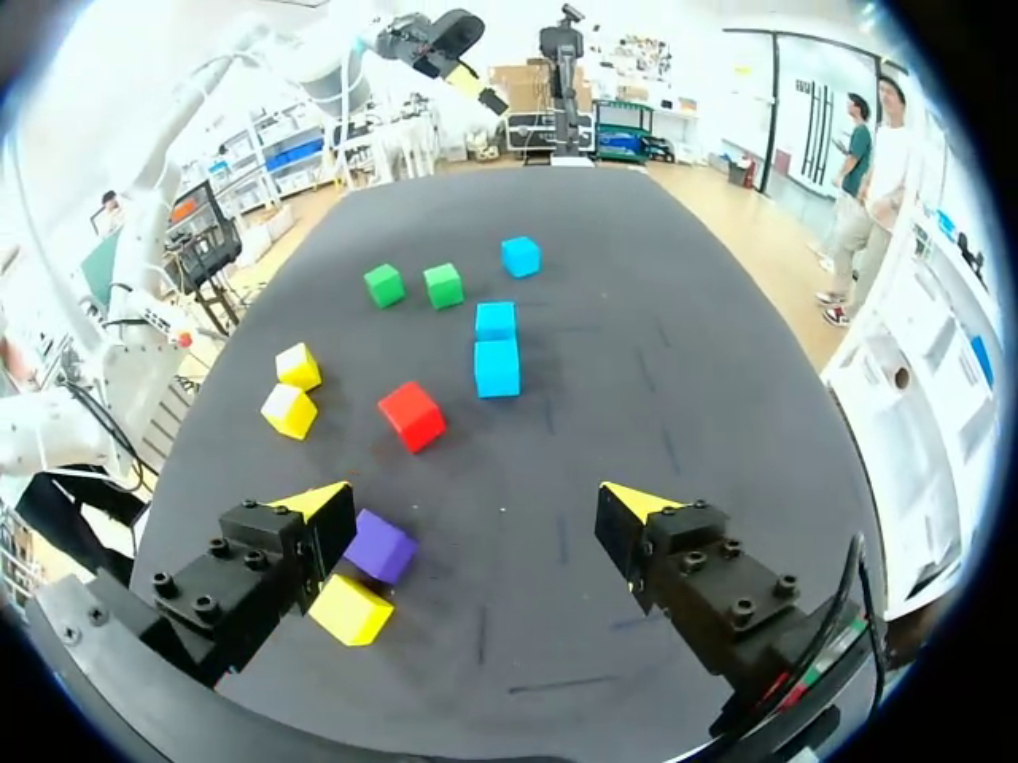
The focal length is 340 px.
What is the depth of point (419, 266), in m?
0.385
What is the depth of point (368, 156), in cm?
250.4
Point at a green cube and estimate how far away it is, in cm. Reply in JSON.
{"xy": [384, 282], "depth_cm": 32.1}
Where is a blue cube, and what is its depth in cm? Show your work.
Pixel: (497, 358)
Endpoints: (495, 340), (498, 395)
Size in the image = √((498 − 495)² + (395 − 340)²) = 55 px
True size ≈ 4.0 cm
Distance from the camera = focal length × true size ÷ size in the image = 340 × 4.0 ÷ 55 = 24.7 cm
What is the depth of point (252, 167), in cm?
307.7
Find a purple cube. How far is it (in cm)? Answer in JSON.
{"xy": [379, 549], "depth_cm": 15.1}
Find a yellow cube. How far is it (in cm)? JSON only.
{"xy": [288, 409], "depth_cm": 22.0}
